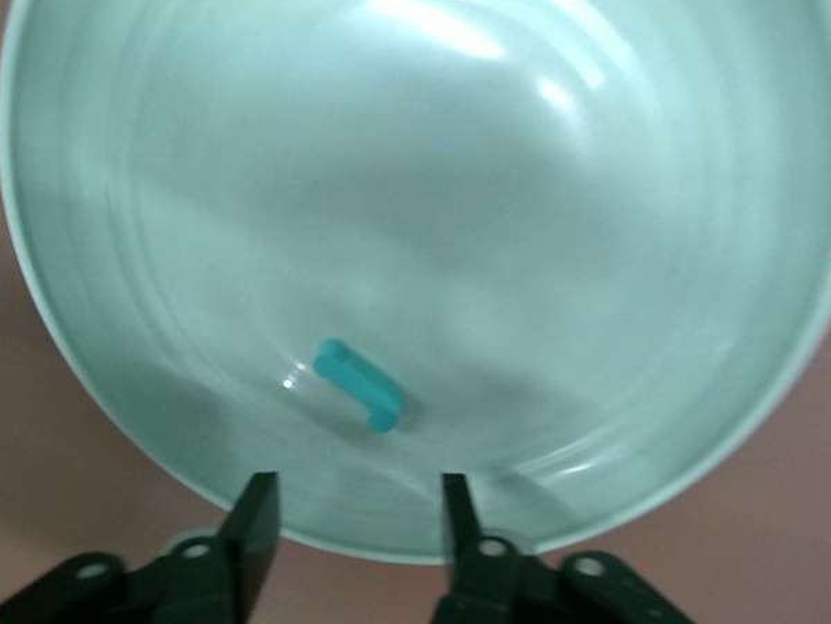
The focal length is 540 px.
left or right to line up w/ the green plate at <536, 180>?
Right
